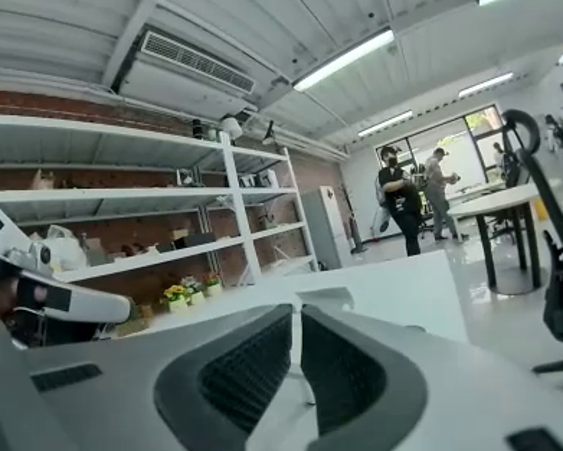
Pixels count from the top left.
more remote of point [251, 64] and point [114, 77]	point [251, 64]
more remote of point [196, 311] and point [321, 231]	point [321, 231]
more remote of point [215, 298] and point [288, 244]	point [288, 244]
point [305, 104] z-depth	3.31 m
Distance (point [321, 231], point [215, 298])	2.17 m
